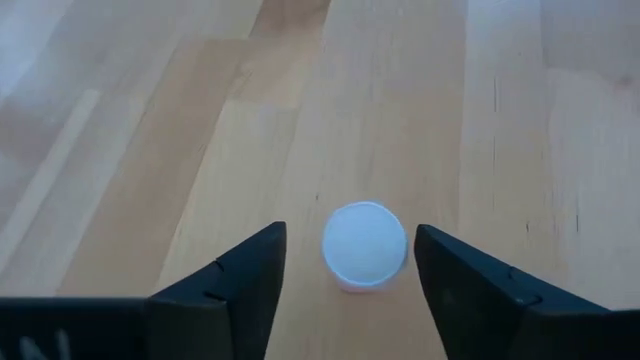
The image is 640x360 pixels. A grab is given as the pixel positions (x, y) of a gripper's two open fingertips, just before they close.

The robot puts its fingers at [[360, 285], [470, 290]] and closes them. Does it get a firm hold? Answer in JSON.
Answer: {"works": false, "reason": "finger_hits_object"}

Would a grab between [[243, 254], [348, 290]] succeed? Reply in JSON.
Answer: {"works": false, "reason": "finger_hits_object"}

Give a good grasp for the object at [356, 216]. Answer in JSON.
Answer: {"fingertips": [[301, 238], [421, 279]]}

